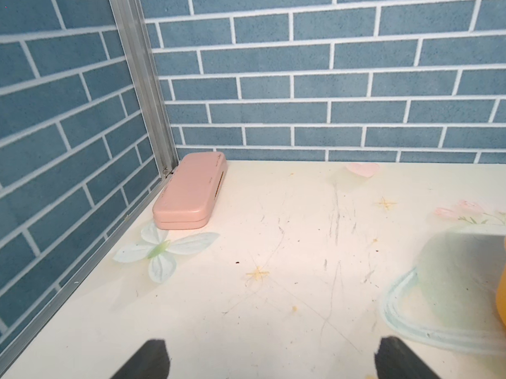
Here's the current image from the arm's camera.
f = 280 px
The fingertips would draw even with the pink case at (185, 203) after a forward move of 0.24 m.
From the hand's current position, the pink case at (185, 203) is to the left.
